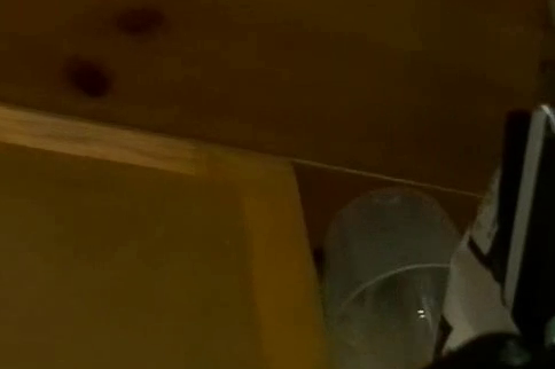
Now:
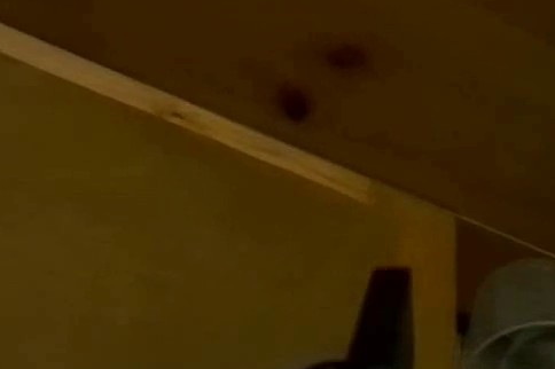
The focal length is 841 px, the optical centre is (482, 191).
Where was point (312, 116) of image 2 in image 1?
[113, 88]
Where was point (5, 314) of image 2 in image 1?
out of view
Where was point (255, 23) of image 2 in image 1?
out of view
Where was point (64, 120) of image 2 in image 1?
out of view
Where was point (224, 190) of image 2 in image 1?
[34, 206]
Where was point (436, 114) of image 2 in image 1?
[254, 64]
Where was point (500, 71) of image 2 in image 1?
[316, 10]
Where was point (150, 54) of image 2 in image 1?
out of view
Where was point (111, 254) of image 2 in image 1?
out of view
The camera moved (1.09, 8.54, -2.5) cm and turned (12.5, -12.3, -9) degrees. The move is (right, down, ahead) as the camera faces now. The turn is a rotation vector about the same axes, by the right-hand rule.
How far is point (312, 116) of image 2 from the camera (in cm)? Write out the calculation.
Same point in image 1: (113, 88)
Lens distortion: small
Corrected for the turn = (113, 88) rotated by (-12.5, 12.3, 9) degrees = (320, 234)
Disparity in y = 234 - 116 = 118 px
Pixels from centre = 234 - 191 = 43 px
Depth = (focal length * move down - pixels from centre * move ahead) / disparity = (841 * 8.54 - 43 * (-2.5)) / 118 = (7182.14 - (-107.5)) / 118 = 7289.64 / 118 = 61.8 cm
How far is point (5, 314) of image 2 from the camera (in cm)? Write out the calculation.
Same point in image 1: out of view, so can't triangulate
Estimated depth ~ 37.9 cm
